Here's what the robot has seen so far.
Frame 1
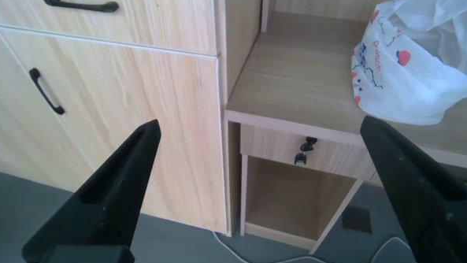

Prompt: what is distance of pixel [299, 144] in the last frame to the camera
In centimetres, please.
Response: 54.1 cm

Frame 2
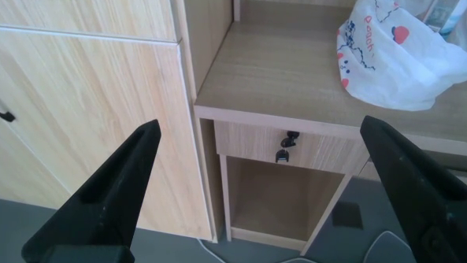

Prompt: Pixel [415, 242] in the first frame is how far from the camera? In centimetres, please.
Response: 8.7 cm

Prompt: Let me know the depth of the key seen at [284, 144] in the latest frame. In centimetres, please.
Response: 46.6 cm

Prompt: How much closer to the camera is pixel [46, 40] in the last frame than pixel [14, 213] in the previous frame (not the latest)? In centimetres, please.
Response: 87.3 cm

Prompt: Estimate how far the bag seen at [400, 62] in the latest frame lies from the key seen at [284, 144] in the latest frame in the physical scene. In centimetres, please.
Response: 21.8 cm

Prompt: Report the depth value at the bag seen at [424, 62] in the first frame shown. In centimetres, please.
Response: 41.7 cm

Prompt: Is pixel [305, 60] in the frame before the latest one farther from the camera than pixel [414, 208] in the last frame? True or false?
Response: true

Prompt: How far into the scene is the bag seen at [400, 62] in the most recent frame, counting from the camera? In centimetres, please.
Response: 38.5 cm

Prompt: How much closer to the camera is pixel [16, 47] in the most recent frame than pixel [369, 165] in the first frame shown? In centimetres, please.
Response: 8.1 cm

